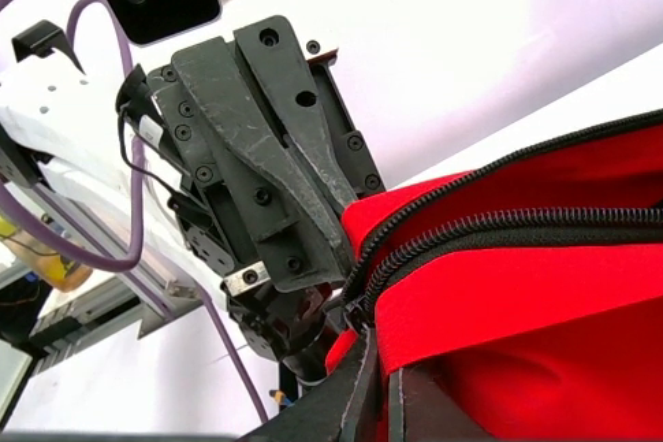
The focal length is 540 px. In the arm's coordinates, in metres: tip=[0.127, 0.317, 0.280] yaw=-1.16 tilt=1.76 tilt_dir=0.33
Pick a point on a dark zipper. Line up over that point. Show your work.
Dark zipper: at (547, 218)
Spot straight below the gripper: (387, 346)
Offset right in the image ≈ 0.052 m
Offset up in the image ≈ 0.006 m
Image right, in the arm's axes = (cos(yaw), sin(yaw)) = (cos(-1.16), sin(-1.16)) = (0.399, -0.917)
Image up, in the arm's axes = (-sin(yaw), cos(yaw)) = (0.917, 0.399)
Move = offset right × image right + offset up × image up = 0.052 × (0.399, -0.917) + 0.006 × (0.917, 0.399) = (0.026, -0.045) m
New position = tip + move = (0.127, 0.317) + (0.026, -0.045) = (0.153, 0.272) m
Length of the move = √(0.026² + (-0.045)²) = 0.052 m
Lined up to begin with (within 0.02 m)? 0.052 ≥ 0.02, so no
